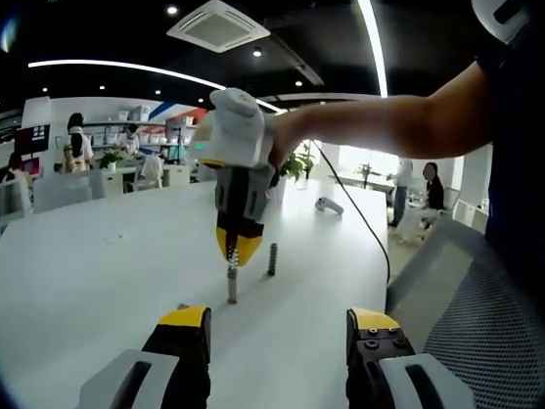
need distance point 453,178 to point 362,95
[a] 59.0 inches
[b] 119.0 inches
b
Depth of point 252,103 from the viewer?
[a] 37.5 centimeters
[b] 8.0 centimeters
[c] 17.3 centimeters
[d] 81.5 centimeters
c
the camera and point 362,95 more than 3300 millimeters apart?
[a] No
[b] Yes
b
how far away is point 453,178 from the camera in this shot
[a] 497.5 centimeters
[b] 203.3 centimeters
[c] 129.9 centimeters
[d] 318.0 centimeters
d
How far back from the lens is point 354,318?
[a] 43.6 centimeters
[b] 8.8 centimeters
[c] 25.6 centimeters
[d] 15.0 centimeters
b
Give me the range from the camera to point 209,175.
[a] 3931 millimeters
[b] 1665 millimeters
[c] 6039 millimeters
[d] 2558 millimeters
b
